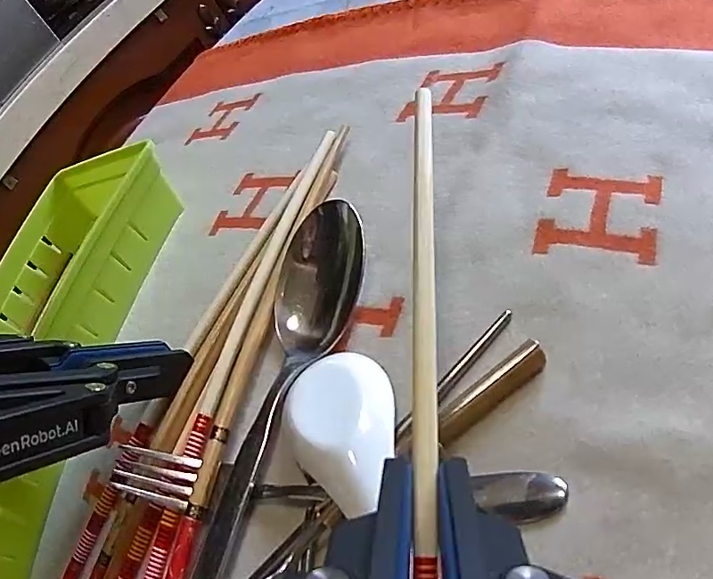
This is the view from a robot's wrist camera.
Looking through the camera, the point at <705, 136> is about 0.186 m away.
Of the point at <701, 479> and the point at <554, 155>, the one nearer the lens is the point at <701, 479>.
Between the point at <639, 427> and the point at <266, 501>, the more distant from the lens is the point at <266, 501>.
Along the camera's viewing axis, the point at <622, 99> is 0.217 m out.
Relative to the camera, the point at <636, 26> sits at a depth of 0.246 m.
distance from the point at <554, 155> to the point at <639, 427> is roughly 0.122 m
